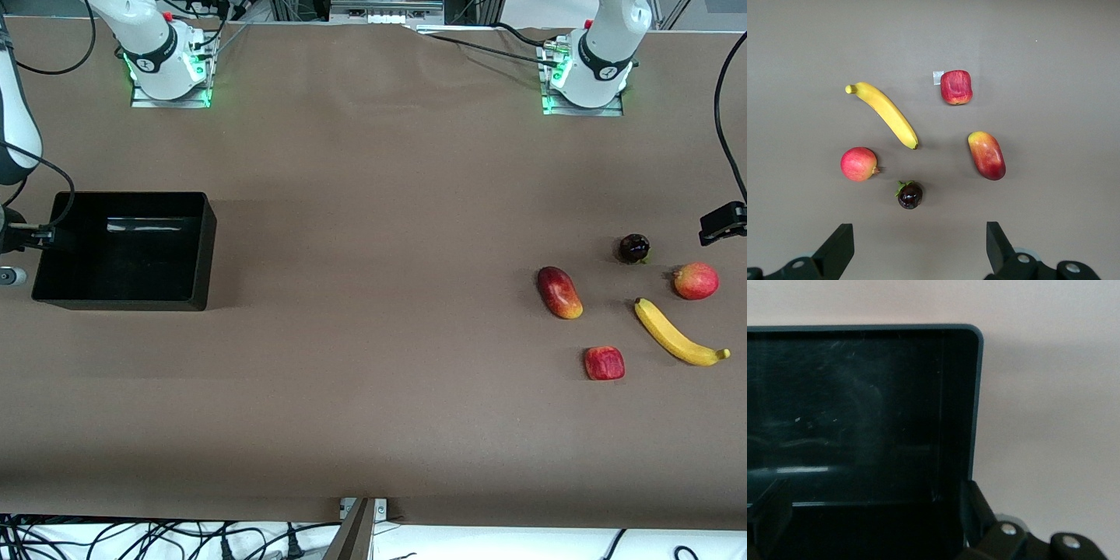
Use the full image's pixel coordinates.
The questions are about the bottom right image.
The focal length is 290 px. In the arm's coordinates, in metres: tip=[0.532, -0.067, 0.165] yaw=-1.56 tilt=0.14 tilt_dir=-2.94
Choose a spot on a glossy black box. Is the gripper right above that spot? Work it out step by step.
Glossy black box: at (974, 396)
Spot straight below the gripper: (882, 398)
Gap right in the picture ~ 0.072 m
Gap up in the picture ~ 0.030 m
Picture right, in the arm's axes = (cos(yaw), sin(yaw)) = (cos(-1.56), sin(-1.56)) = (0.011, -1.000)
Picture up, in the arm's axes = (-sin(yaw), cos(yaw)) = (1.000, 0.011)
Move = gap right * picture right + gap up * picture up = 0.072 * (0.011, -1.000) + 0.030 * (1.000, 0.011) = (0.031, -0.072) m
Goal = tip + move = (0.532, -0.067) + (0.031, -0.072) = (0.563, -0.139) m
Length of the move = sqrt(0.031**2 + (-0.072)**2) = 0.078 m
Lined up (within 0.02 m)? 0.078 >= 0.02, so no
